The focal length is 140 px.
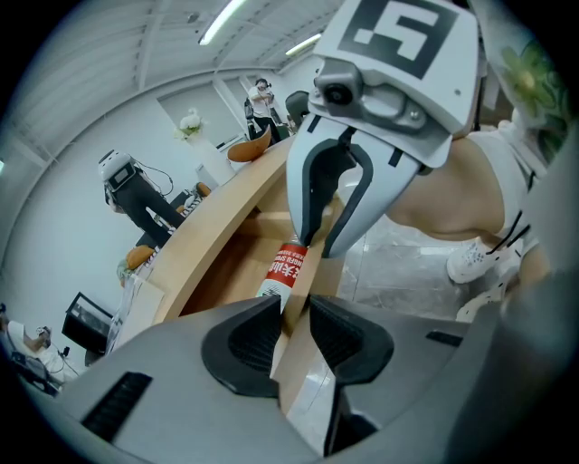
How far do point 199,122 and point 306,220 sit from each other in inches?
21.83

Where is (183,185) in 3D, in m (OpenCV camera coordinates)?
(-1.878, -0.782, 1.922)

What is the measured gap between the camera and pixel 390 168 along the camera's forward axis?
0.09 meters

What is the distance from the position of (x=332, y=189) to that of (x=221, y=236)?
15.7cm

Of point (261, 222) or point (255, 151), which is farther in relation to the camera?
point (255, 151)

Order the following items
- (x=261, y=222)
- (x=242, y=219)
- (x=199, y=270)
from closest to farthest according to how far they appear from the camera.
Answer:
(x=199, y=270)
(x=242, y=219)
(x=261, y=222)

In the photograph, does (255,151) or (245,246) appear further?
(255,151)

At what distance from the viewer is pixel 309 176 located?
12.2cm

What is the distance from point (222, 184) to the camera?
1.661 ft

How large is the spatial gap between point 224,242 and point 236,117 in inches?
155.75

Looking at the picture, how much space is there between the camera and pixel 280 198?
309 millimetres

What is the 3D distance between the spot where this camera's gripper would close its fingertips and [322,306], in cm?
2.9

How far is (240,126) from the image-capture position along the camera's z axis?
2.80 metres

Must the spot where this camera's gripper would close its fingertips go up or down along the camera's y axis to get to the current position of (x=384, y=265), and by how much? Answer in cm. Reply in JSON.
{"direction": "down", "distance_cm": 7.6}

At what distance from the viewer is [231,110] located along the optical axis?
2.50m

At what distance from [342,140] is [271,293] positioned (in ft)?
0.53

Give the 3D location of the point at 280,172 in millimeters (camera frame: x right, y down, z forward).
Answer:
(-24, -120, 269)

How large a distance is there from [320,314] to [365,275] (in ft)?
1.55

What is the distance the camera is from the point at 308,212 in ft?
0.42

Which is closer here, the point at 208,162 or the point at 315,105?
the point at 315,105

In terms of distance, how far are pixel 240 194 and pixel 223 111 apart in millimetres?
3764

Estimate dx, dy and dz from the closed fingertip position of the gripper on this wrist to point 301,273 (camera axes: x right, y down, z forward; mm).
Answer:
(0, -16, 7)

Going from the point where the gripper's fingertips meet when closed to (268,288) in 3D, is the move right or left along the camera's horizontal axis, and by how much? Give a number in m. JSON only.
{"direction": "left", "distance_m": 0.033}

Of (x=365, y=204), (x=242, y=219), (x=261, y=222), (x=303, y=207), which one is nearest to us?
(x=365, y=204)

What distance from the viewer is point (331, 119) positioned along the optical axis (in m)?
0.10

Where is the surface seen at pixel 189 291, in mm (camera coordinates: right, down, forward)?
(-128, 76, 138)

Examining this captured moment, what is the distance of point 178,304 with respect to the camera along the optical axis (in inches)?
4.94
